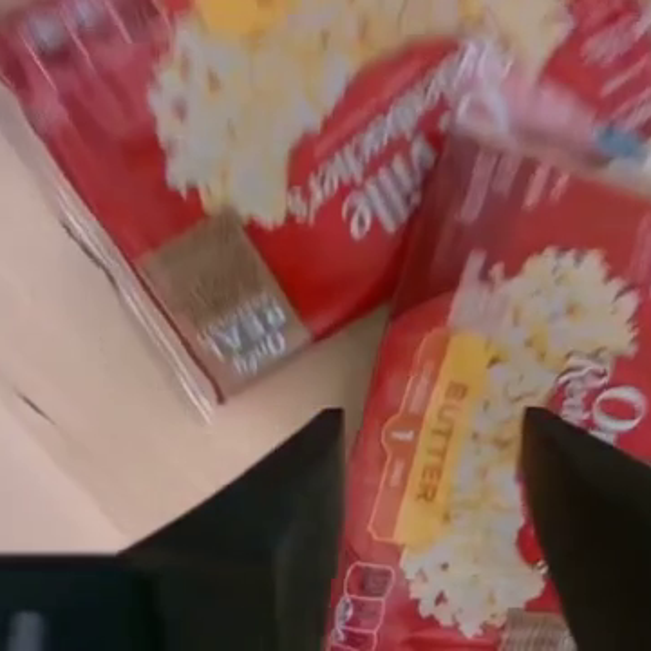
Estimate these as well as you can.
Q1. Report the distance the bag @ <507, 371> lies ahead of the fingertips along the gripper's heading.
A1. About 2.1 in.

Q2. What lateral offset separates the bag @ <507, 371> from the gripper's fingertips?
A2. Right 0.9 in.

